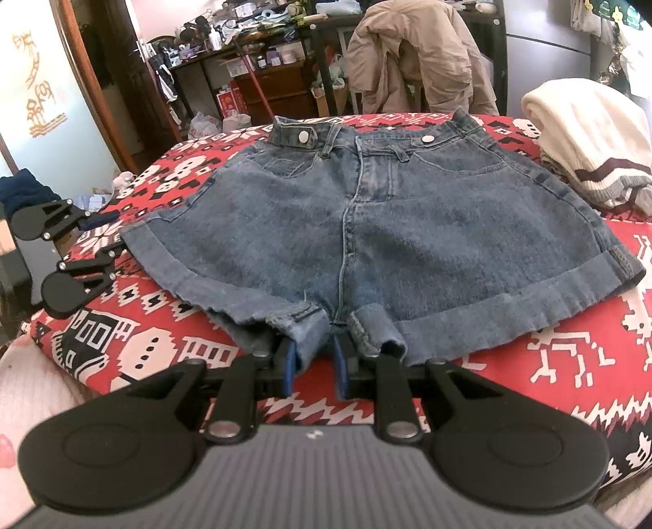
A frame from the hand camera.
Could you estimate how far the spot at pixel (165, 289) is from the camera? Answer: 260 mm
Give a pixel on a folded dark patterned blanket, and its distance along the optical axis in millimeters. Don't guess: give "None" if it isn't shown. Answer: None
Point to the red patterned blanket, then give the depth in millimeters. Don't guess: give "None" if it isn't shown. Answer: (171, 338), 234 mm
